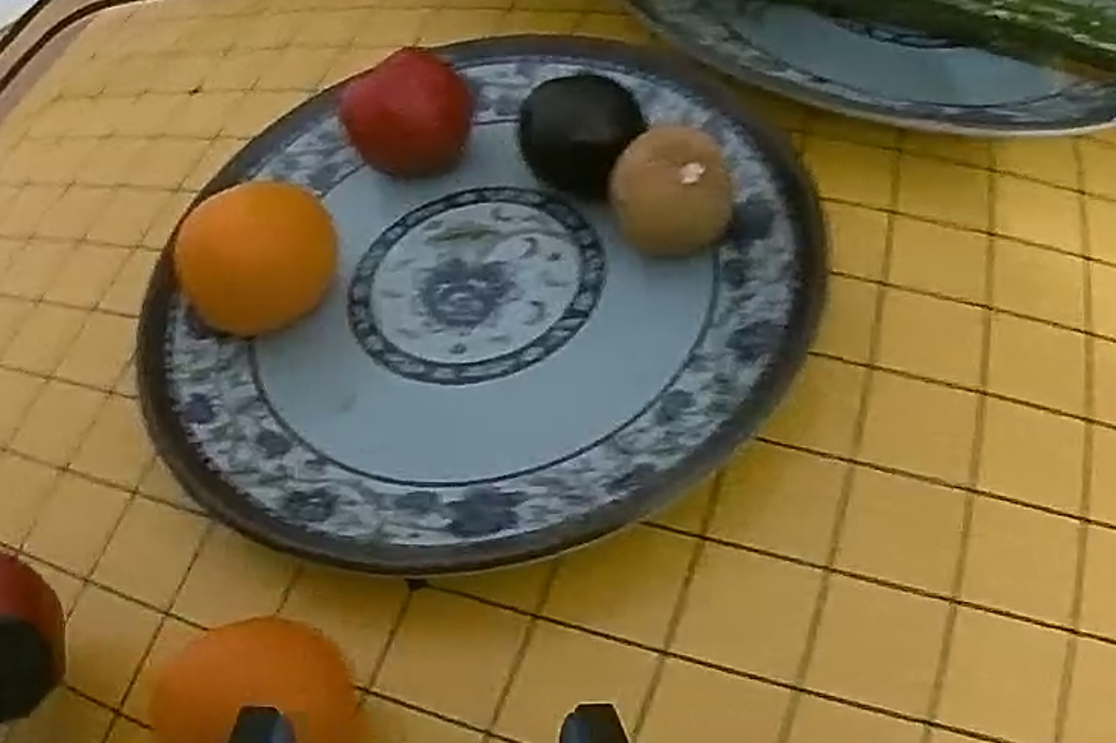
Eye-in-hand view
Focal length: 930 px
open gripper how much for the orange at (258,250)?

About 3.4 cm

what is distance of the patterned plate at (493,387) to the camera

About 18.2 cm

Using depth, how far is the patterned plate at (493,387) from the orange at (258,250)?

About 5.5 cm

